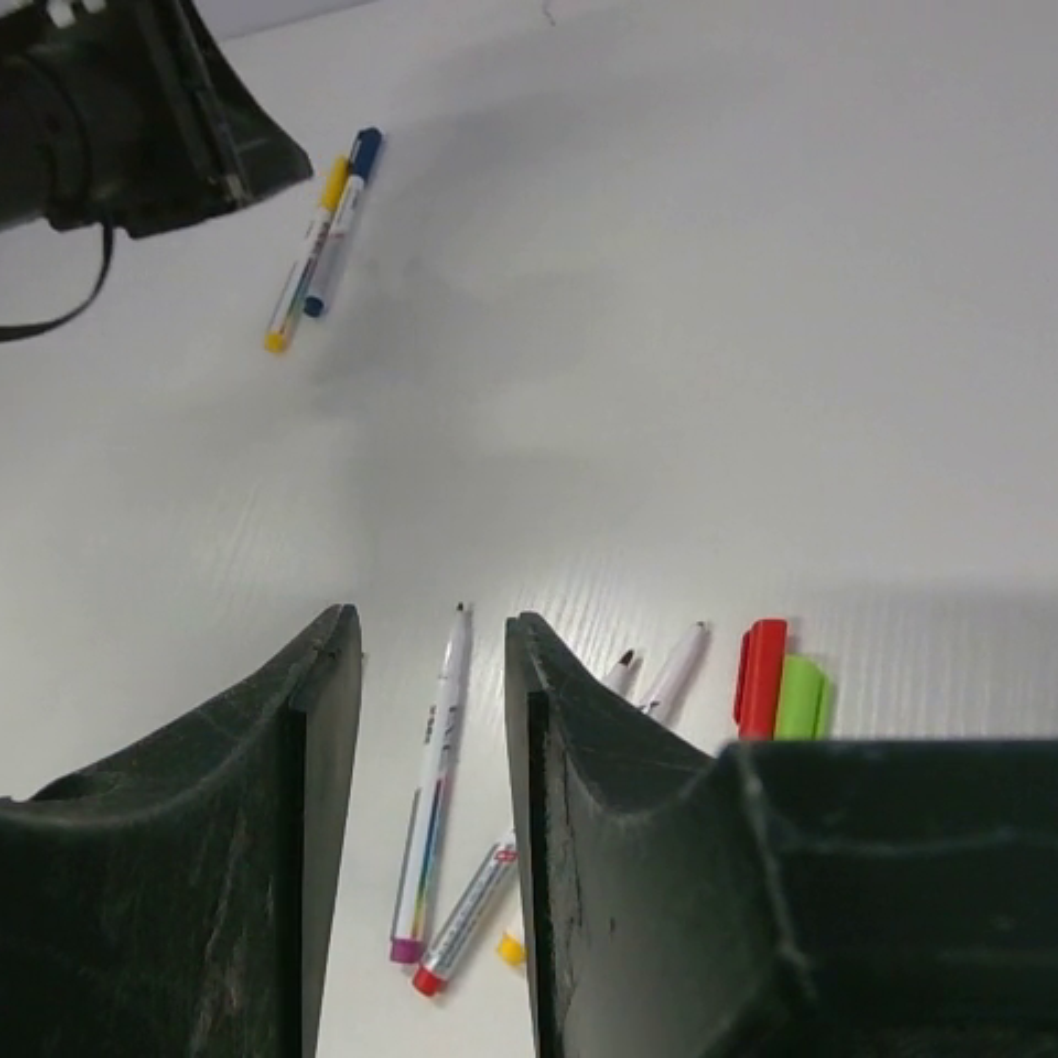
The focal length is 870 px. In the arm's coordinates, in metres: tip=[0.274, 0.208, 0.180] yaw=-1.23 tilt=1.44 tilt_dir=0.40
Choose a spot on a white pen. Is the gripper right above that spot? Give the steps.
White pen: pixel (433, 794)
Spot straight below the gripper: (683, 817)
Offset right in the picture ≈ -0.088 m
Offset up in the picture ≈ 0.014 m
Picture right, in the arm's axes = (cos(yaw), sin(yaw)) = (cos(-1.23), sin(-1.23)) = (0.334, -0.942)
Picture up, in the arm's axes = (-sin(yaw), cos(yaw)) = (0.942, 0.334)
Move = offset right × picture right + offset up × picture up = -0.088 × (0.334, -0.942) + 0.014 × (0.942, 0.334) = (-0.016, 0.088) m
Target = tip + move = (0.274, 0.208) + (-0.016, 0.088) = (0.258, 0.296) m
Distance to move = √((-0.016)² + 0.088²) = 0.089 m
Lined up (within 0.02 m)? 0.089 ≥ 0.02, so no
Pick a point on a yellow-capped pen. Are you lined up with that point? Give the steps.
Yellow-capped pen: pixel (289, 303)
Spot straight below the gripper: (683, 817)
Offset right in the picture ≈ -0.180 m
Offset up in the picture ≈ 0.293 m
Picture right, in the arm's axes = (cos(yaw), sin(yaw)) = (cos(-1.23), sin(-1.23)) = (0.334, -0.942)
Picture up, in the arm's axes = (-sin(yaw), cos(yaw)) = (0.942, 0.334)
Move = offset right × picture right + offset up × picture up = -0.180 × (0.334, -0.942) + 0.293 × (0.942, 0.334) = (0.216, 0.267) m
Target = tip + move = (0.274, 0.208) + (0.216, 0.267) = (0.490, 0.475) m
Distance to move = √(0.216² + 0.267²) = 0.343 m
Lined up (within 0.02 m)? 0.343 ≥ 0.02, so no
